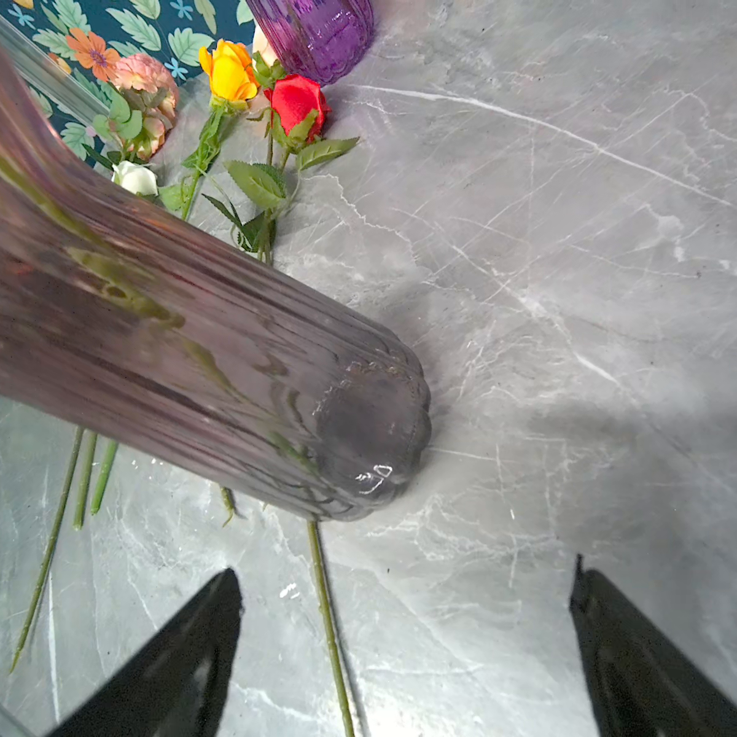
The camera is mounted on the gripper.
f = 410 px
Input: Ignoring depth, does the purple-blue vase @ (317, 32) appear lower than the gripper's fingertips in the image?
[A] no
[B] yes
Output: [A]
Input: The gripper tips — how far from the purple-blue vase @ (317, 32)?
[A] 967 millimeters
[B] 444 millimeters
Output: [B]
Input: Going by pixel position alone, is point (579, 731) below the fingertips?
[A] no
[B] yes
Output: [B]
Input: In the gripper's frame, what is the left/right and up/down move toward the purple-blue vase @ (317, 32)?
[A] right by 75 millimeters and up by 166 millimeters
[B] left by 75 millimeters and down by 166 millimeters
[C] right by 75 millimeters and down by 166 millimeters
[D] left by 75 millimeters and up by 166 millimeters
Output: [D]
